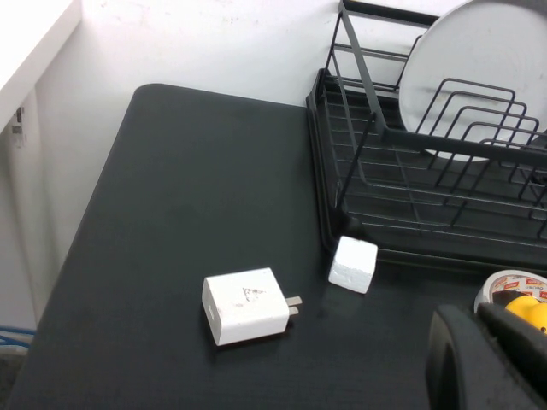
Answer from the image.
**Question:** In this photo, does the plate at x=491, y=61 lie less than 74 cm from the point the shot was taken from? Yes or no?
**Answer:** Yes.

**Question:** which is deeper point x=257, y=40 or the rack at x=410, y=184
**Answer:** point x=257, y=40

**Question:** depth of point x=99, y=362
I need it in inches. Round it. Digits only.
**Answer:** 14

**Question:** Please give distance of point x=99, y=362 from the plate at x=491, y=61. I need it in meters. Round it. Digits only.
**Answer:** 0.50

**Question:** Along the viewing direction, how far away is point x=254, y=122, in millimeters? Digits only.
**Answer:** 647

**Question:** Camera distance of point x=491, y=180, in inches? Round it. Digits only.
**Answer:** 24

